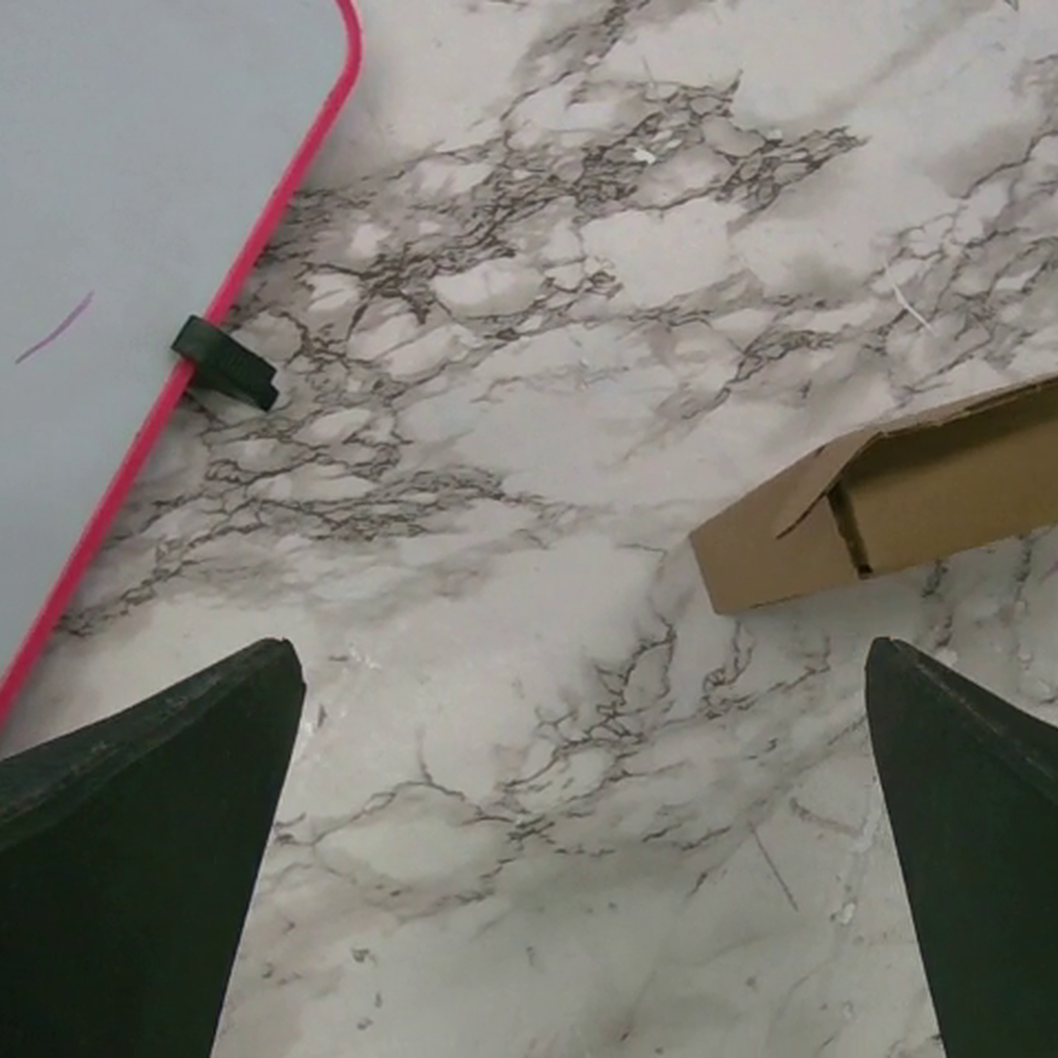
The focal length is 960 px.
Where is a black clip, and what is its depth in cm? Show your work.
Location: (223, 364)
Edge pixels: (174, 338), (271, 403)
Apparent span = √((271 − 174)² + (403 − 338)²) = 117 px
Real span ≈ 3.6 cm
Depth = focal length × real span ÷ apparent span = 960 × 3.6 ÷ 117 = 29.5 cm
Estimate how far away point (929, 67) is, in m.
0.398
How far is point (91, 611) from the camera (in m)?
0.310
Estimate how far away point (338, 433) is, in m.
0.333
